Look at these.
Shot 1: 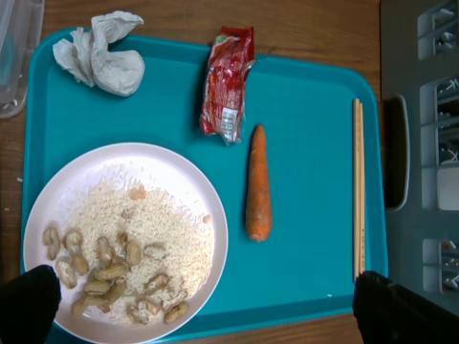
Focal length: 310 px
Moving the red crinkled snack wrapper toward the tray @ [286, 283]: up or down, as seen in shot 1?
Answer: down
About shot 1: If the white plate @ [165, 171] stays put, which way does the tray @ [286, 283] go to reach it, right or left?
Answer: left
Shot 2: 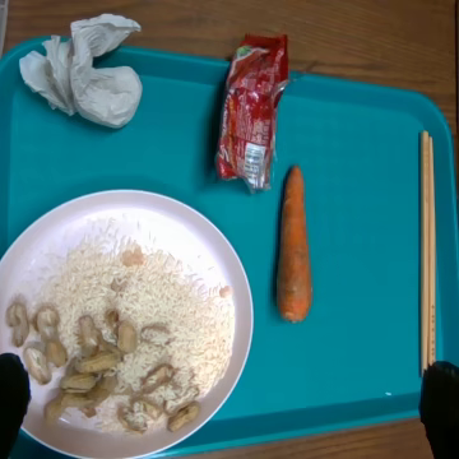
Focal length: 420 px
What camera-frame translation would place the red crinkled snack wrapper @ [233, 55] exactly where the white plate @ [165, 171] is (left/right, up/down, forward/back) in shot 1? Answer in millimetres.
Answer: 70 to the left / 126 down / 23 back
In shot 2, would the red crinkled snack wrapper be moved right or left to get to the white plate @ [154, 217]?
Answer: left
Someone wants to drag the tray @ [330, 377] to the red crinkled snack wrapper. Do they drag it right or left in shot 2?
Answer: left
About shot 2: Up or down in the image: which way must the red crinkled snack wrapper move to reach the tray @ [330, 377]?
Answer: down
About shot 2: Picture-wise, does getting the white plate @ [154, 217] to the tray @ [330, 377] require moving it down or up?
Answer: down
